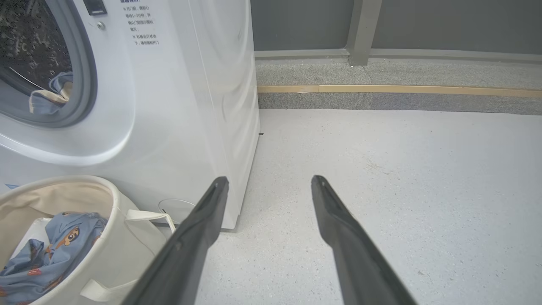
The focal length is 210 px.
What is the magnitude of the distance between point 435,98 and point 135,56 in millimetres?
1084

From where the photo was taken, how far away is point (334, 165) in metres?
0.692

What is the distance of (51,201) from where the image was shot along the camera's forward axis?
431 millimetres

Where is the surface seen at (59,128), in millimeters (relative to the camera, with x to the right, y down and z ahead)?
(-389, -42, 374)

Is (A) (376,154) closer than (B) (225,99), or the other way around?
(B) (225,99)

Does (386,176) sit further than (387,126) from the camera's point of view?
No

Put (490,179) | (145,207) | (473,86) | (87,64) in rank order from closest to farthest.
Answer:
1. (87,64)
2. (145,207)
3. (490,179)
4. (473,86)

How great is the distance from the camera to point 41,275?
12.47 inches

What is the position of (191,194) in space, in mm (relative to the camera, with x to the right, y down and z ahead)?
(-156, 86, 422)

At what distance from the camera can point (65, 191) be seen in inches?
16.79

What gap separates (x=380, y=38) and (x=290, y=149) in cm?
74.4

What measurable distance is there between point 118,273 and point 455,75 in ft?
4.429

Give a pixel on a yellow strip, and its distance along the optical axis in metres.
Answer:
(381, 89), 0.879 metres

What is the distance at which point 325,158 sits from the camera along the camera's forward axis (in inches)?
28.34

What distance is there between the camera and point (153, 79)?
10.43 inches

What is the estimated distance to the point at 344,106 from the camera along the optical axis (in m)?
0.944

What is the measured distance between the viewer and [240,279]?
445mm

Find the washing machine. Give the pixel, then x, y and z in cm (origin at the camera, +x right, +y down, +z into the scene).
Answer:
(190, 84), at (-10.0, -8.5, 26.7)

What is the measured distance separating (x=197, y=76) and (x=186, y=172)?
17.8 centimetres
